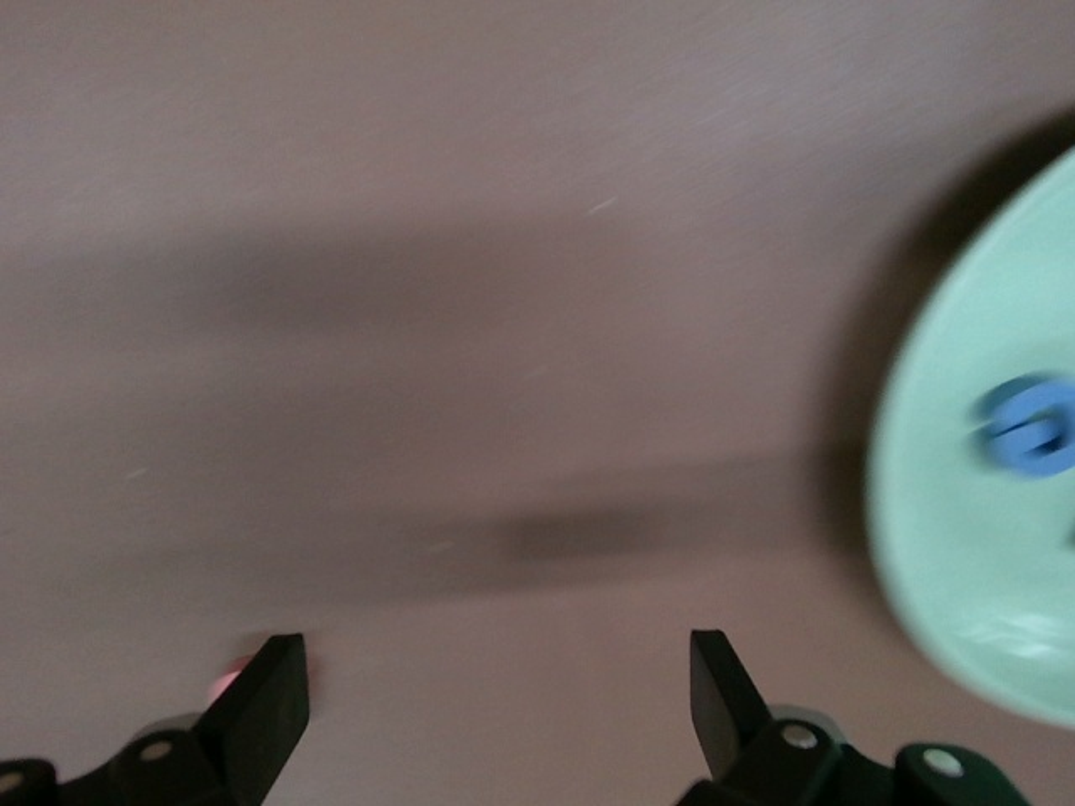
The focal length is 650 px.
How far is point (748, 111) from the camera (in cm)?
17.6
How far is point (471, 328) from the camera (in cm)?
19.6
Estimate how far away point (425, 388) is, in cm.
20.2
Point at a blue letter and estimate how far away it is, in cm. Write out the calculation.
Location: (1027, 420)
Edge pixels: (1025, 376), (1025, 474)
Apparent span = 474 - 376 = 98 px
True span ≈ 3.0 cm
Distance = focal length × true span / apparent span = 650 × 3.0 / 98 = 19.9 cm
